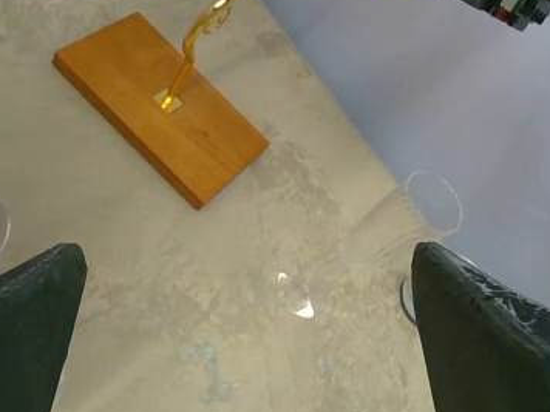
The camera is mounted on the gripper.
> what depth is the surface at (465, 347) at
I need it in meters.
Its depth is about 0.108m.
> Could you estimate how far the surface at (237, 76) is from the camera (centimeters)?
It's 71.9cm away.
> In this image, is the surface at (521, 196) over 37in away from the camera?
No.
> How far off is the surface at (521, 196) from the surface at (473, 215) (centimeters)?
The distance is about 6.9cm.
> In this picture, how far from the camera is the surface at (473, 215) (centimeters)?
I'd say 75.3cm.
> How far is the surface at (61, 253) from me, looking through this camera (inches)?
I'd say 5.3in.
